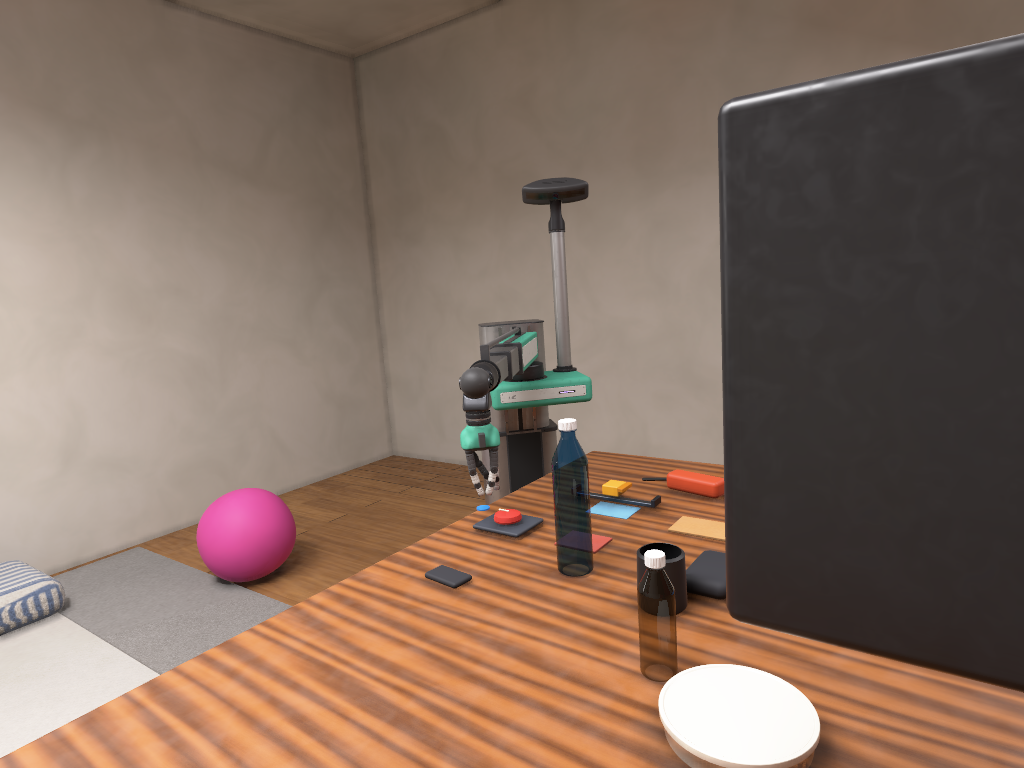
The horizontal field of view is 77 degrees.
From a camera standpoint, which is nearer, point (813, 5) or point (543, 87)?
point (813, 5)

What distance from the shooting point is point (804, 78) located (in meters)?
3.038

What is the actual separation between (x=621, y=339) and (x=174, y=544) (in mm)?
2786

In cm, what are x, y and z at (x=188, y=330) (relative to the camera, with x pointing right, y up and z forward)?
(-190.8, 31.6, 378.8)

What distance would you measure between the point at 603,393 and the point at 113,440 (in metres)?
2.773

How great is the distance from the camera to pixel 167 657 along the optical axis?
237.6 cm

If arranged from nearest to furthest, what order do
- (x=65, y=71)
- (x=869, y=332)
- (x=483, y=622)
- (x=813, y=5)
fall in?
(x=869, y=332)
(x=483, y=622)
(x=813, y=5)
(x=65, y=71)

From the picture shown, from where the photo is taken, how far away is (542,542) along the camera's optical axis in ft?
4.596

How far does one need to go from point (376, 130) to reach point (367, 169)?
0.287 metres

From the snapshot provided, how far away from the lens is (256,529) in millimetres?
2884

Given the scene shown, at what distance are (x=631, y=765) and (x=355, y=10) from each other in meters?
4.310

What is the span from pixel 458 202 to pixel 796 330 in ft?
13.344

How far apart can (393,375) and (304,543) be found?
1.826m

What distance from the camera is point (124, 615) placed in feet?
8.941

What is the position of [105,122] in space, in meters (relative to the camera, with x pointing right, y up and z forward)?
(-2.146, 1.381, 3.391)

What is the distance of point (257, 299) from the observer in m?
4.143

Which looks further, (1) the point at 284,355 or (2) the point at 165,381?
(1) the point at 284,355

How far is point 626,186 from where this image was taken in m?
3.642

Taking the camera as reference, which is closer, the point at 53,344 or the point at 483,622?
the point at 483,622

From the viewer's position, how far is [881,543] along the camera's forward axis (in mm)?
502

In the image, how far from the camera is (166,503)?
372.0 centimetres

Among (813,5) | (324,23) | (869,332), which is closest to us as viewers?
(869,332)

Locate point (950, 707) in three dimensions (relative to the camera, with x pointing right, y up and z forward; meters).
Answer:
(0.550, -0.406, 0.806)
